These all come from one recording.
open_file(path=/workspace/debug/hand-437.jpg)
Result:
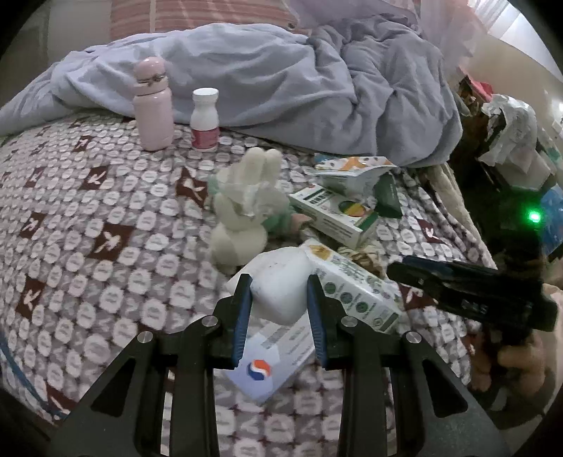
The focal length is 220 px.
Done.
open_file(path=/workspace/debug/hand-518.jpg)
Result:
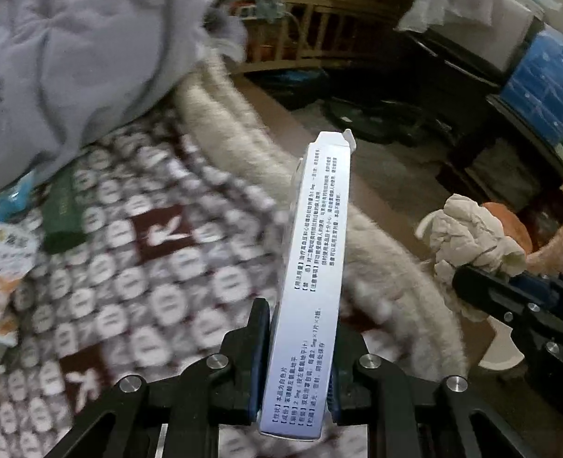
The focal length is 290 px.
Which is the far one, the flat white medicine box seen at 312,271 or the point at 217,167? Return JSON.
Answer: {"value": "point at 217,167"}
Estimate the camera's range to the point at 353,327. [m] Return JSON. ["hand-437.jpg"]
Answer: {"value_m": 0.074}
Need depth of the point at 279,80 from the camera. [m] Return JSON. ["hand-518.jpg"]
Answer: {"value_m": 1.024}
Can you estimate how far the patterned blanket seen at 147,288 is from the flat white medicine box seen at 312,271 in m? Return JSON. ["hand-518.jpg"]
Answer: {"value_m": 0.155}
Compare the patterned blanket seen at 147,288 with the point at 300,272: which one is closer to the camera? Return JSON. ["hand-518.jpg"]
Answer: {"value": "point at 300,272"}
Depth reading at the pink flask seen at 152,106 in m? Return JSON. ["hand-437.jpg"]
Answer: {"value_m": 0.258}
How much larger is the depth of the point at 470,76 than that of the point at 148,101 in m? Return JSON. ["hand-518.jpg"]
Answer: {"value_m": 0.520}
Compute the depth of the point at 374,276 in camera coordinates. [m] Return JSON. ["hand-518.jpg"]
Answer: {"value_m": 0.188}
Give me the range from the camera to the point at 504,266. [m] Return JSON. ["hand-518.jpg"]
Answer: {"value_m": 0.115}
